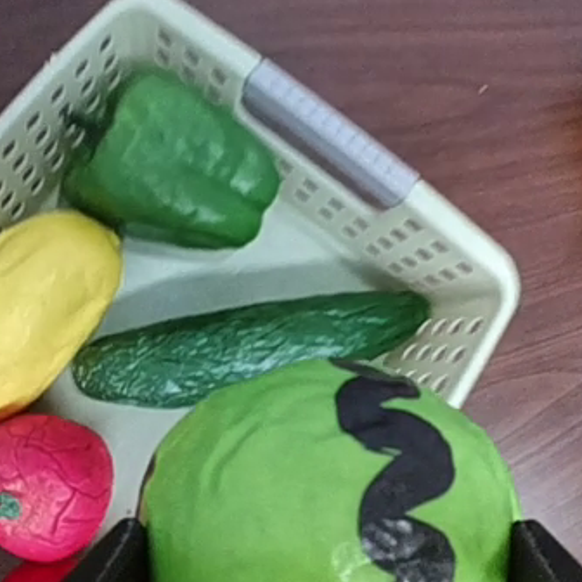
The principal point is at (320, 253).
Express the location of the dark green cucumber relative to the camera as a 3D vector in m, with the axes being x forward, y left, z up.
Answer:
(0.237, 0.063, -0.047)
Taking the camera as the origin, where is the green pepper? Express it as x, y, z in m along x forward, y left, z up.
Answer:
(0.223, 0.062, 0.034)
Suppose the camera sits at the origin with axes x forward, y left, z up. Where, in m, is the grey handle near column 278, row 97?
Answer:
(0.222, 0.017, 0.061)
